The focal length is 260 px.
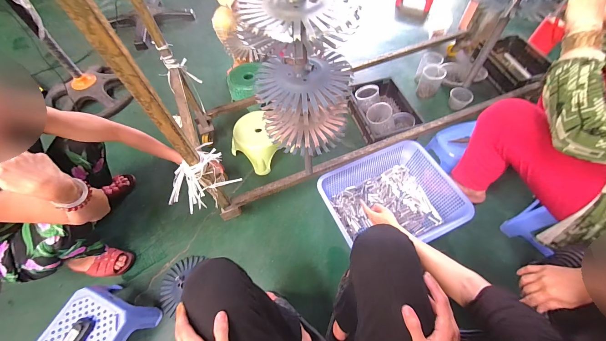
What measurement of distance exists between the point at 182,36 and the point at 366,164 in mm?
1672

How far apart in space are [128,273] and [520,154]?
1.34 meters

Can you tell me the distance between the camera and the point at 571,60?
531 millimetres

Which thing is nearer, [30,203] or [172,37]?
[30,203]

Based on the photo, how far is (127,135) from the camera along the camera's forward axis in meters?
0.92

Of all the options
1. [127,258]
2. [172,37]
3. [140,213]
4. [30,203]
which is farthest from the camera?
[172,37]

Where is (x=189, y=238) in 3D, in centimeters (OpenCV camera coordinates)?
(-45.3, 27.1, 102.6)

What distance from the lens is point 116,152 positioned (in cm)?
112.2

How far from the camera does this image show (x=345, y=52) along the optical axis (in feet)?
7.94

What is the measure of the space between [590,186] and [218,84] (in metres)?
1.53

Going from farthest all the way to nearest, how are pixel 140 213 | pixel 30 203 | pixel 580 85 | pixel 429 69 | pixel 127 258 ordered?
pixel 429 69 > pixel 140 213 > pixel 127 258 > pixel 30 203 > pixel 580 85

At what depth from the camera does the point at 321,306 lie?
34.16 inches

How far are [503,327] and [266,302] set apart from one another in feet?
1.49

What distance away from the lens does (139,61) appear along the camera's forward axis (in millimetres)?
1825

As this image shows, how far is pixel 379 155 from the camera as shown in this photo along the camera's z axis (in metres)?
1.06

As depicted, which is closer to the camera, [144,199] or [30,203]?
[30,203]

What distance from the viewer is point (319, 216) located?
102.7 centimetres

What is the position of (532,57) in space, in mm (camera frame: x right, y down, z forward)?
(1247, -616, 1388)

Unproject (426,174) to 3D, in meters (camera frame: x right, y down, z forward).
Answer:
(0.501, 0.016, 1.034)

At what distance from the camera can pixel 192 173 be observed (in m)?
0.67

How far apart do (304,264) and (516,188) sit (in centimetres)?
87.1

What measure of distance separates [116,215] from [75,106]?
2.436 feet

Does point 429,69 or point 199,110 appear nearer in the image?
point 199,110
